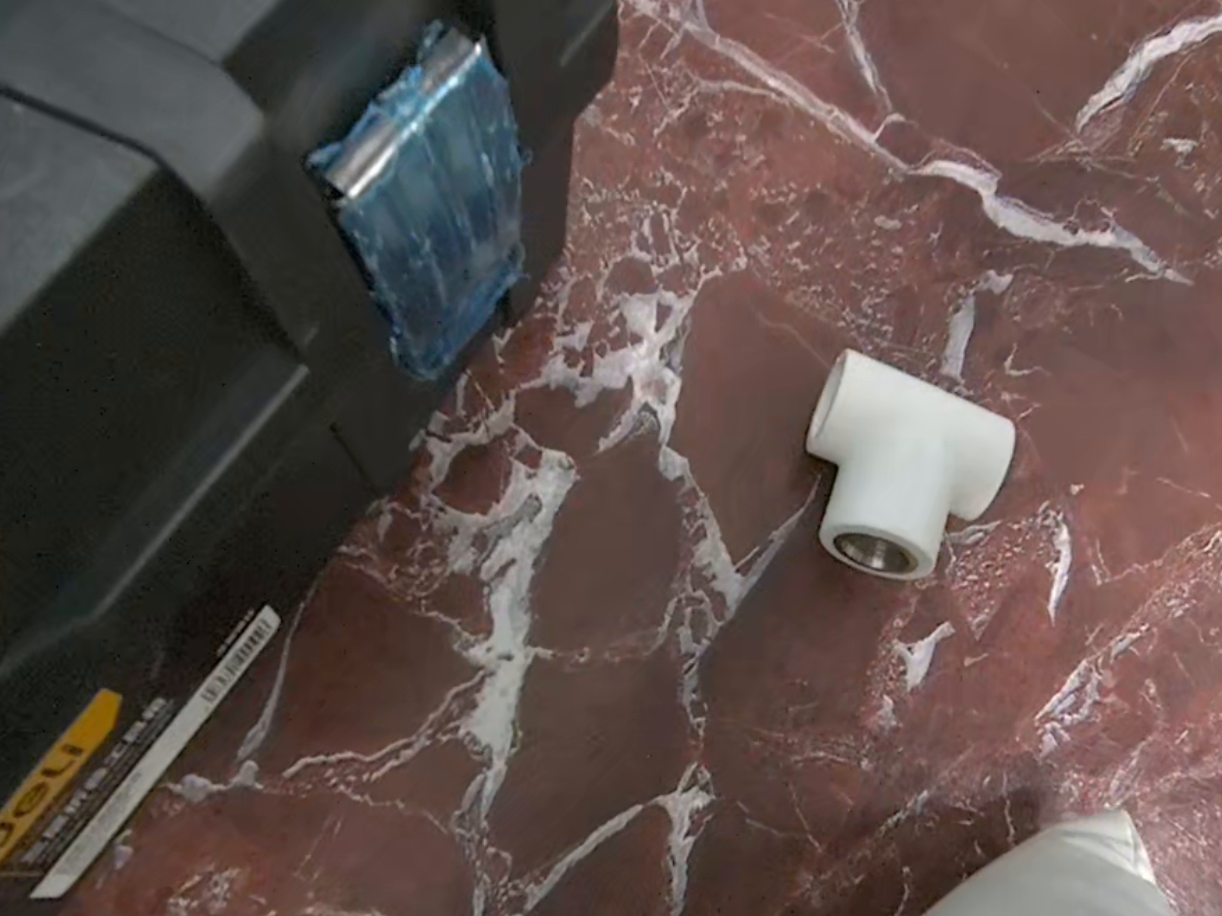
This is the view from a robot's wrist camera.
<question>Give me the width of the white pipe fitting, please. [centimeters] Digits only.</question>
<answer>6.2</answer>
